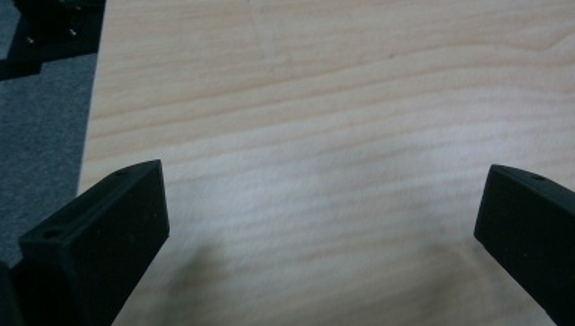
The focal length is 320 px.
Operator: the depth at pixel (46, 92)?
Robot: It's 42.3 in away.
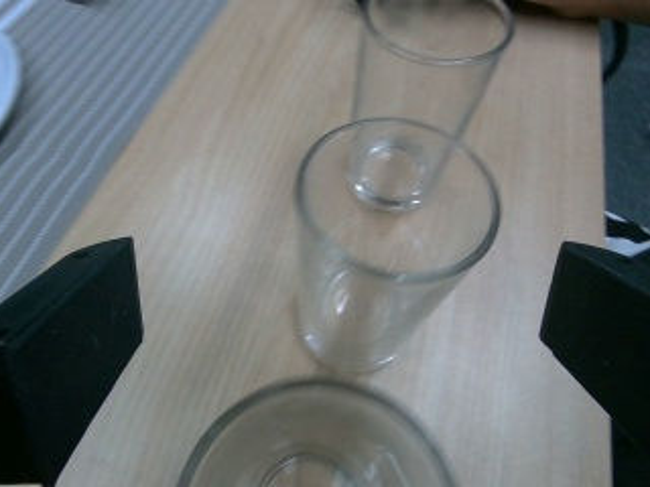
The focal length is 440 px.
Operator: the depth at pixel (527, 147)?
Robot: It's 11.8 in away.
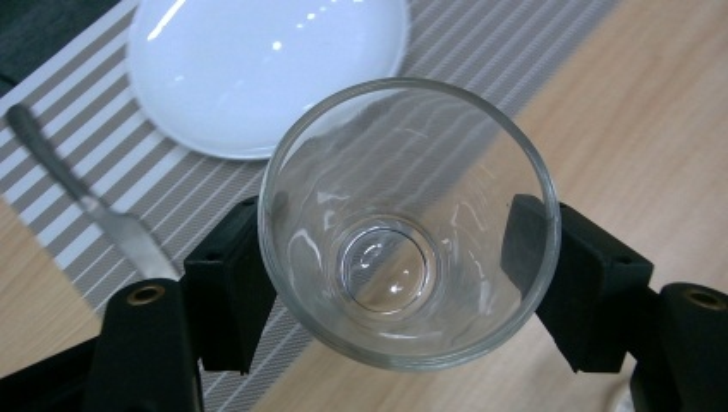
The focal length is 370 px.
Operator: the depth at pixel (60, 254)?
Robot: It's 9.8 in away.
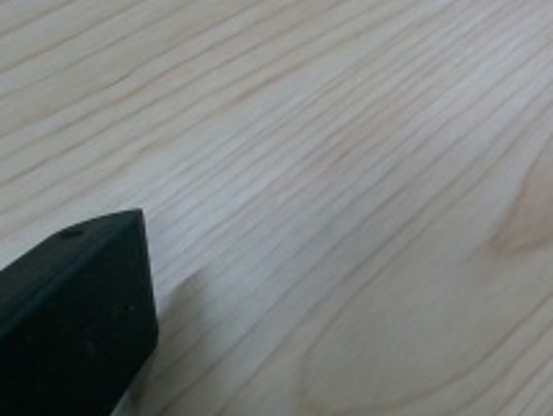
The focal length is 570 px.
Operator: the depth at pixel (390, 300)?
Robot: It's 3.8 in away.
